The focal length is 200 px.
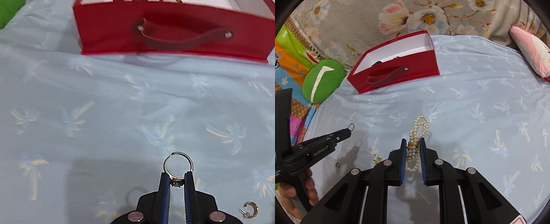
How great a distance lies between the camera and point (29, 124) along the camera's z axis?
233 mm

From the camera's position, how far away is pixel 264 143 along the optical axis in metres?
0.205

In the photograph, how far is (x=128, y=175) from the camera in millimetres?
192

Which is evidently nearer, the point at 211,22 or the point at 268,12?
the point at 211,22

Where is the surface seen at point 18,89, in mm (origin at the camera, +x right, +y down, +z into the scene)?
(-186, -36, 269)

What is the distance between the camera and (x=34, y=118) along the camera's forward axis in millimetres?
238

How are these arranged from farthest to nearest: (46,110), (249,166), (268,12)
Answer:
(268,12), (46,110), (249,166)

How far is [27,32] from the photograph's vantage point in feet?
1.207

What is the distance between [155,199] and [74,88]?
0.690ft

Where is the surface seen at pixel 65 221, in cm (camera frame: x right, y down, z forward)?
(-7.6, 10.3, 16.5)

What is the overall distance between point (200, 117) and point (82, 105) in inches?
5.75

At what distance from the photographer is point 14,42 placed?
352 millimetres

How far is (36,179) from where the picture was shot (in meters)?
0.191

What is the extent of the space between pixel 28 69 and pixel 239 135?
1.085ft

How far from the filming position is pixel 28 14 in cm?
40.3

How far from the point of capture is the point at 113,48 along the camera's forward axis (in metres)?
0.303

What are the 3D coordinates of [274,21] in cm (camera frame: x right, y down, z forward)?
(19.3, -14.1, 22.1)

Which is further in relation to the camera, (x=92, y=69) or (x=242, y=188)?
(x=92, y=69)

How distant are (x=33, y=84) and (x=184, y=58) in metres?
0.233

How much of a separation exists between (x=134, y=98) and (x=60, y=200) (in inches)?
5.82

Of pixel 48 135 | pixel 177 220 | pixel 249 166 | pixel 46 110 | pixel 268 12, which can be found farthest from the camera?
pixel 268 12

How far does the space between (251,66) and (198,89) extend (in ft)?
0.396

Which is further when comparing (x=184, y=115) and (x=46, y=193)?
(x=184, y=115)
